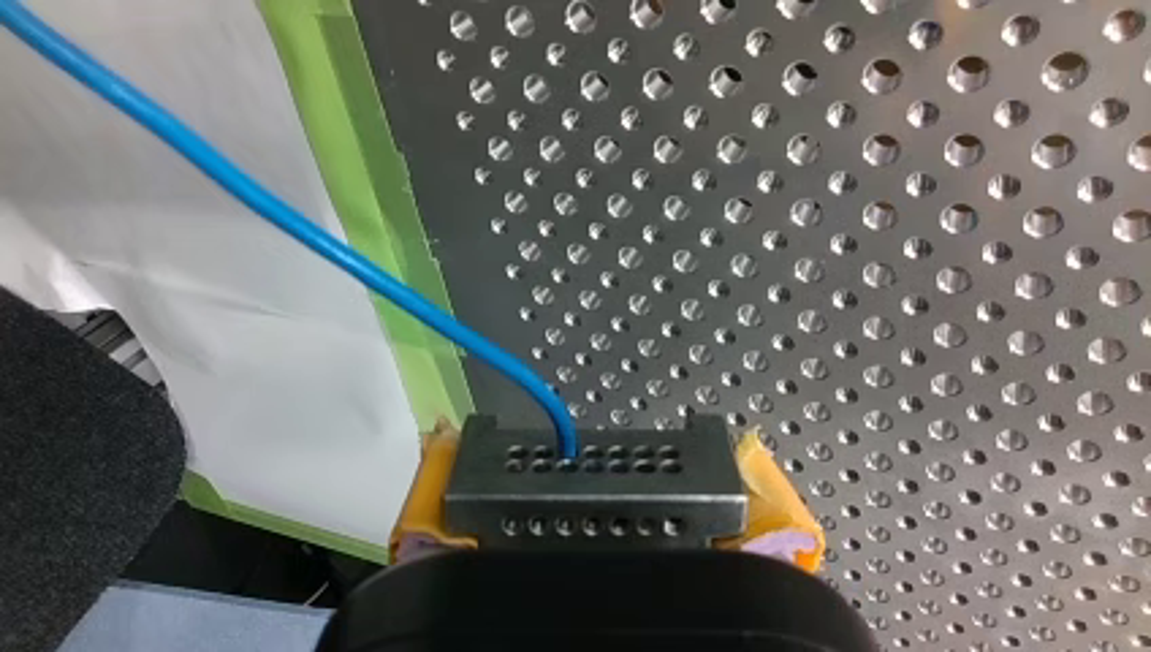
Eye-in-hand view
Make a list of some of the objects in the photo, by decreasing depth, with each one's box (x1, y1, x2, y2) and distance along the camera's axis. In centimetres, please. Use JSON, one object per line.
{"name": "white paper sheet", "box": [0, 0, 418, 543], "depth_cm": 44.4}
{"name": "green tape strip", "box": [182, 0, 472, 562], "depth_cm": 29.2}

